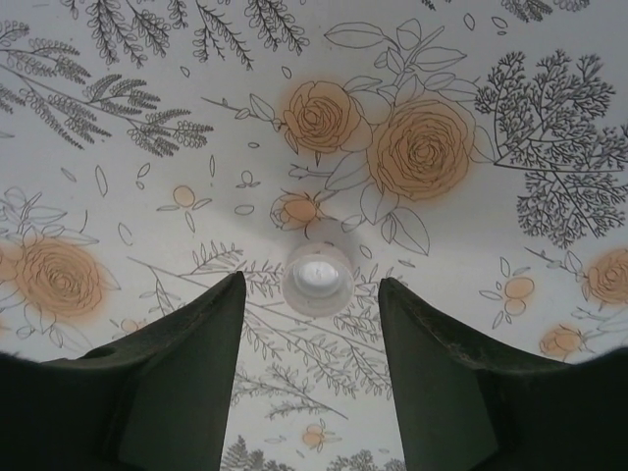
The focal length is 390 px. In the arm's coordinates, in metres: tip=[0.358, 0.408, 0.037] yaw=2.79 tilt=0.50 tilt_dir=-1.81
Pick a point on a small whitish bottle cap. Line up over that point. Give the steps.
Small whitish bottle cap: at (317, 284)
Where the gripper would land: (315, 259)
Gap right in the image ≈ 0.001 m
Gap up in the image ≈ -0.012 m
Image right, in the arm's axes = (cos(yaw), sin(yaw)) = (cos(2.79), sin(2.79)) = (-0.939, 0.344)
Image up, in the arm's axes = (-sin(yaw), cos(yaw)) = (-0.344, -0.939)
Move = gap right × image right + gap up × image up = 0.001 × (-0.939, 0.344) + (-0.012) × (-0.344, -0.939) = (0.003, 0.012) m
Target = tip + move = (0.358, 0.408) + (0.003, 0.012) = (0.361, 0.420) m
Length of the move = √(0.003² + 0.012²) = 0.012 m
Already lined up (within 0.02 m)? 0.012 < 0.02, so yes
